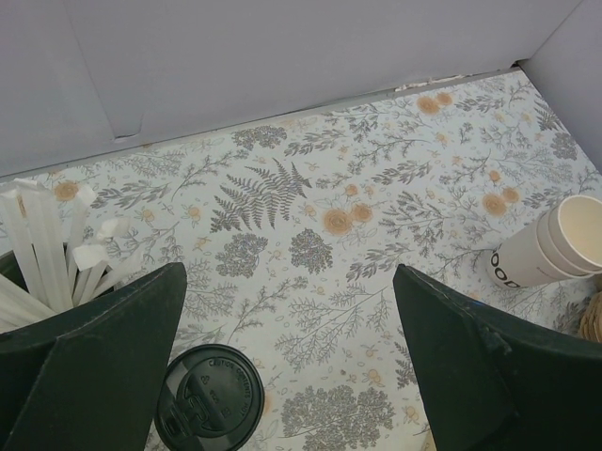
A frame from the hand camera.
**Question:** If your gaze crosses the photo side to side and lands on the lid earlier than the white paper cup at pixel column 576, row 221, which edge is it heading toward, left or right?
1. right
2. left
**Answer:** 1

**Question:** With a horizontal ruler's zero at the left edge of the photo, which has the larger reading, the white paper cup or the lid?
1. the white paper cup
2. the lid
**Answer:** 1

